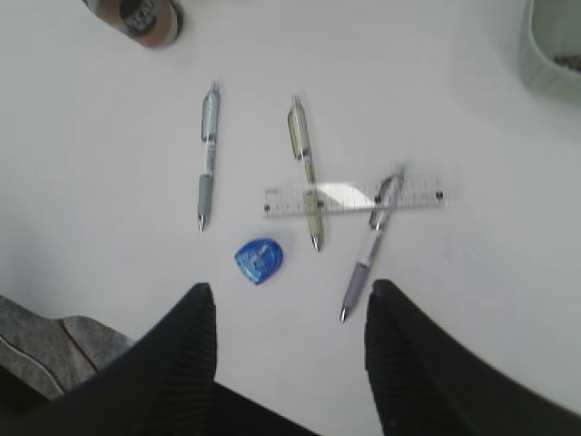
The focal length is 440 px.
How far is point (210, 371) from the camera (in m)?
0.111
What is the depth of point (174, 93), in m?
0.456
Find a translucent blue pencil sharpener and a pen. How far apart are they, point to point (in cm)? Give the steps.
Translucent blue pencil sharpener: at (259, 259), depth: about 40.3 cm
Pen: at (297, 122), depth: about 40.6 cm
Difference in the image plane: about 12.9 cm
Depth difference = 40.6 - 40.3 = 0.3 cm
Straight-line distance = sqrt(difference in the image plane^2 + depth difference^2) = sqrt(12.9^2 + 0.3^2) = 12.9 cm
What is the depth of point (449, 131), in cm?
37.7
